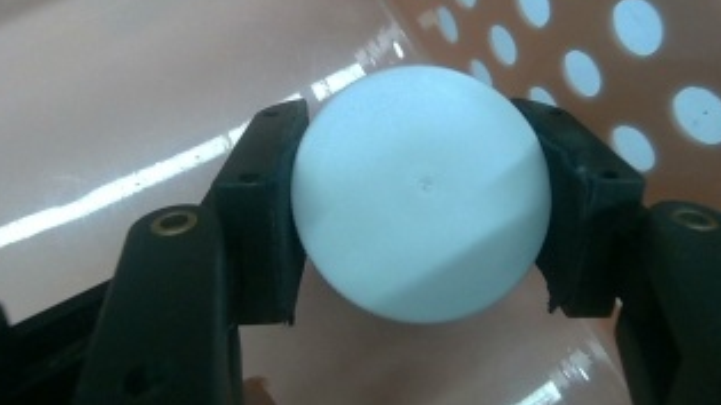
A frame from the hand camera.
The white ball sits 2.9 in from the camera.
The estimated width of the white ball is 1.5 in.
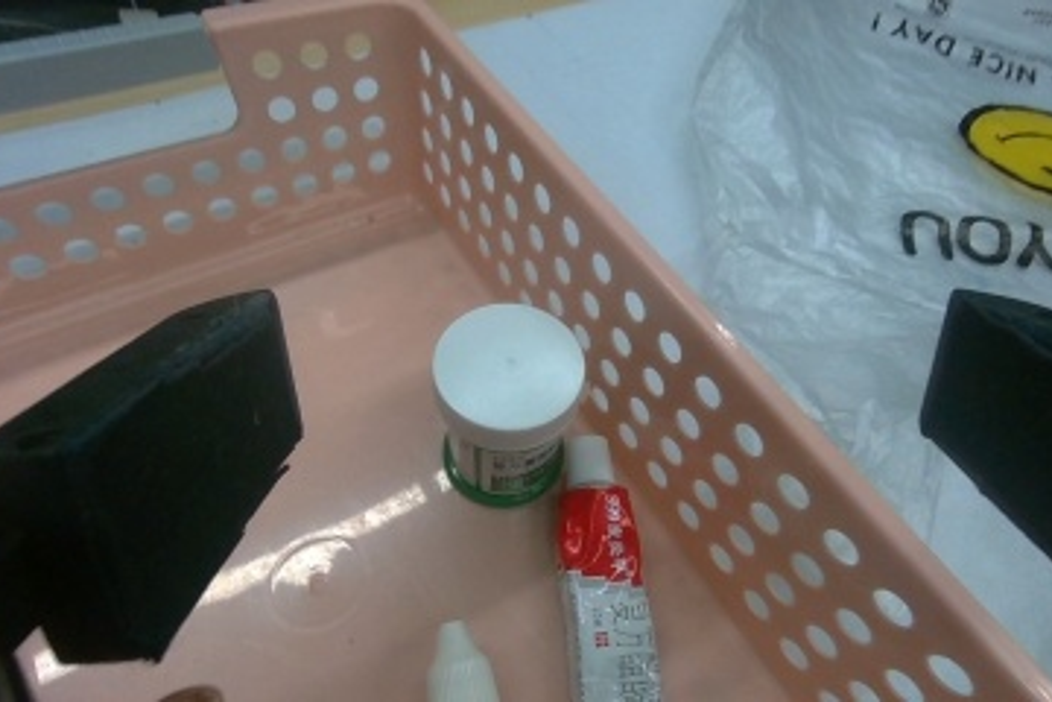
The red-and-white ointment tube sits 6.5 in from the camera.
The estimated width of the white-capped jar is 1.4 in.
